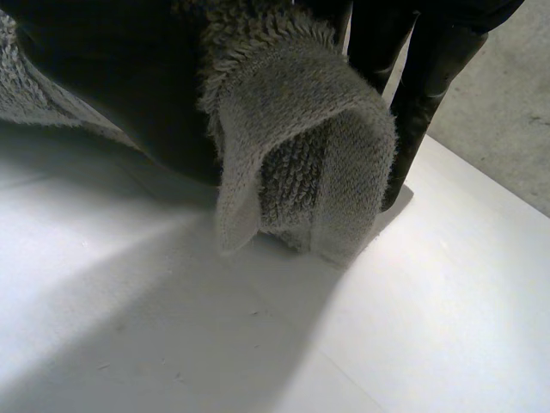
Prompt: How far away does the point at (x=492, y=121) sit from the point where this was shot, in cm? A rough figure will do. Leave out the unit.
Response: 55

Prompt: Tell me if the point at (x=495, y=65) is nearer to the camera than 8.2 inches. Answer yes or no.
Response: No

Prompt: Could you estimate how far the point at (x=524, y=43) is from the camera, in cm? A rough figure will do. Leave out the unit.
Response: 50

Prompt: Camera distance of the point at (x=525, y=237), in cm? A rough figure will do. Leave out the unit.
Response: 41

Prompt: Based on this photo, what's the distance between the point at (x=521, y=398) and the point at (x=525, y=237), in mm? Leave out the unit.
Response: 283

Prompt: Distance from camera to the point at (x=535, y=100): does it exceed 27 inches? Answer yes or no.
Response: No

